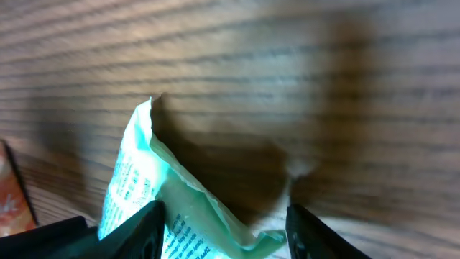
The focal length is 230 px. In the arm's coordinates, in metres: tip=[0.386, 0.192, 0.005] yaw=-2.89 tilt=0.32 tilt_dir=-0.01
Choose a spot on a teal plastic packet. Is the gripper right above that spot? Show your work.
Teal plastic packet: at (206, 234)
Where the gripper would land: (227, 214)
Offset right in the picture ~ -0.005 m
Offset up in the picture ~ -0.002 m
Picture right, in the arm's axes = (cos(yaw), sin(yaw)) = (cos(-2.89), sin(-2.89)) = (-0.969, -0.249)
Picture up, in the arm's axes = (-sin(yaw), cos(yaw)) = (0.249, -0.969)
Move = offset right * picture right + offset up * picture up = -0.005 * (-0.969, -0.249) + (-0.002) * (0.249, -0.969) = (0.004, 0.003) m
Goal = tip + move = (0.386, 0.192) + (0.004, 0.003) = (0.390, 0.195) m
Length of the move = sqrt(0.004**2 + 0.003**2) = 0.005 m
Lined up (within 0.02 m)? 0.005 < 0.02, so yes
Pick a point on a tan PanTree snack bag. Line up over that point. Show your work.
Tan PanTree snack bag: at (16, 220)
Where the gripper would land: (227, 214)
Offset right in the picture ~ -0.159 m
Offset up in the picture ~ -0.052 m
Picture right, in the arm's axes = (cos(yaw), sin(yaw)) = (cos(-2.89), sin(-2.89)) = (-0.969, -0.249)
Picture up, in the arm's axes = (-sin(yaw), cos(yaw)) = (0.249, -0.969)
Move = offset right * picture right + offset up * picture up = -0.159 * (-0.969, -0.249) + (-0.052) * (0.249, -0.969) = (0.141, 0.090) m
Goal = tip + move = (0.386, 0.192) + (0.141, 0.090) = (0.527, 0.282) m
Length of the move = sqrt(0.141**2 + 0.090**2) = 0.167 m
Already lined up (within 0.02 m)? 0.167 >= 0.02, so no
